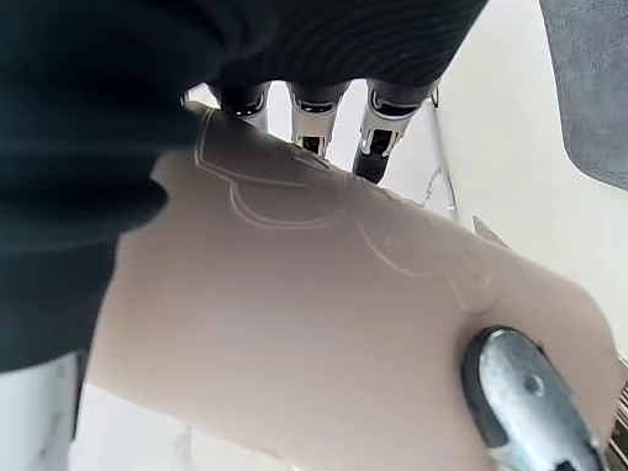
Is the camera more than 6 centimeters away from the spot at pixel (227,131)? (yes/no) Yes.
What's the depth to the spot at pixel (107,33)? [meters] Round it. 0.04 meters.
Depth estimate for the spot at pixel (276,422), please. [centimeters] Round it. 11 centimeters.
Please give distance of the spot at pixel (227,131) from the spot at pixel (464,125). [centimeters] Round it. 59 centimeters.
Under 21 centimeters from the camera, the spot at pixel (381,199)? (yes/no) Yes.
